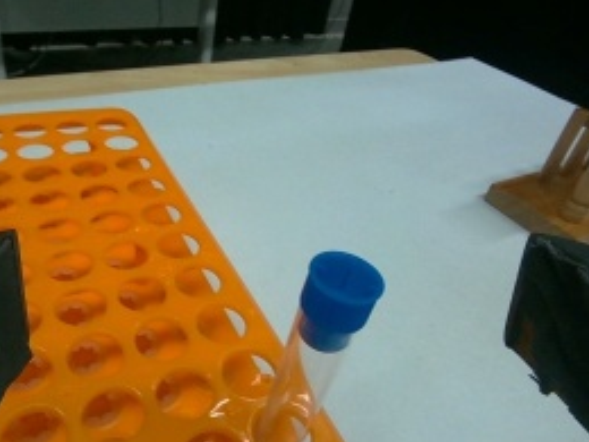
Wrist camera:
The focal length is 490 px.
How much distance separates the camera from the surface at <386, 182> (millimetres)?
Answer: It's about 384 mm away.
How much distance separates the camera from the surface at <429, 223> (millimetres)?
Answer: It's about 350 mm away.
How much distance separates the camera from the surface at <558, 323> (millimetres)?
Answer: It's about 80 mm away.
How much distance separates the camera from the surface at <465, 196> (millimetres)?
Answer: It's about 391 mm away.
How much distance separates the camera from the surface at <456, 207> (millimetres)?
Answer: It's about 374 mm away.
